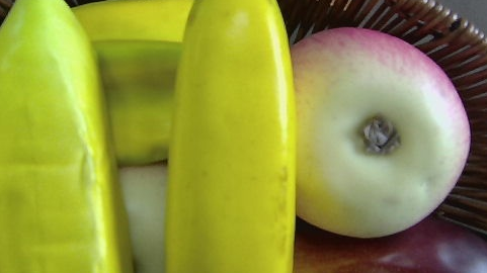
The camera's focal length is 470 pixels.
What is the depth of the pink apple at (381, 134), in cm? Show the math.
Physical span ≈ 7.3 cm
Edge pixels: (378, 31), (385, 234)
Span in pixels = √((385 − 378)² + (234 − 31)²) = 203 px
Distance = focal length × physical span ÷ span in pixels = 470 × 7.3 ÷ 203 = 16.9 cm
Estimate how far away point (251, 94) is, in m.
0.14
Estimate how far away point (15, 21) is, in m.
0.15
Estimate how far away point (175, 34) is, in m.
0.18
